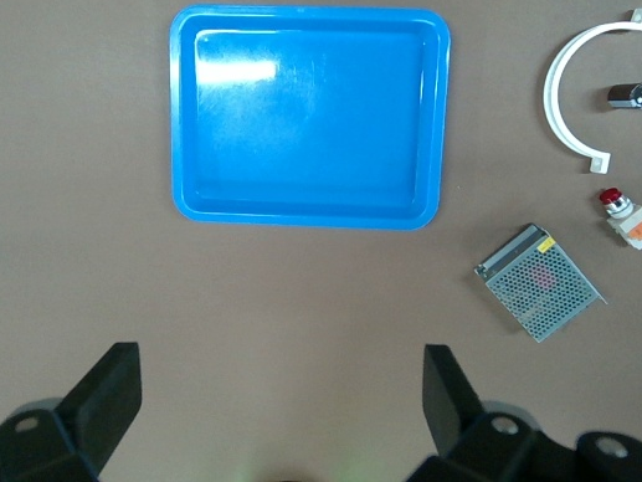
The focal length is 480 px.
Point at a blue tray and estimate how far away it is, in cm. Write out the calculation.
Position in the image: (309, 109)
Edges: (172, 114), (444, 120)
Span in pixels = sqrt((444 - 172)**2 + (120 - 114)**2) = 272 px
Physical span ~ 33.5 cm
Distance = focal length * physical span / span in pixels = 480 * 33.5 / 272 = 59.1 cm
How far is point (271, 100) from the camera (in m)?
0.61
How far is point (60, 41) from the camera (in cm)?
60.9
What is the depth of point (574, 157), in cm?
61.0
